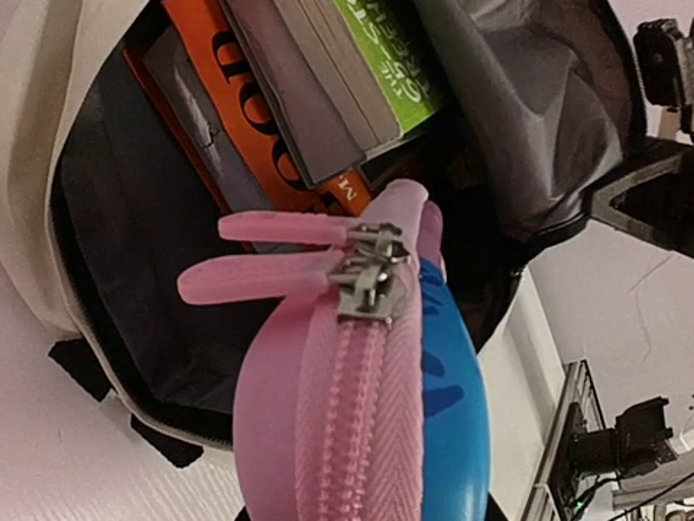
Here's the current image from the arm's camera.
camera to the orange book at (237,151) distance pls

224 mm

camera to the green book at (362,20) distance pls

215 mm

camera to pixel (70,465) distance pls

166 mm

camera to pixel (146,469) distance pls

192 mm

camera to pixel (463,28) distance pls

208 mm

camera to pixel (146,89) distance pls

229 mm

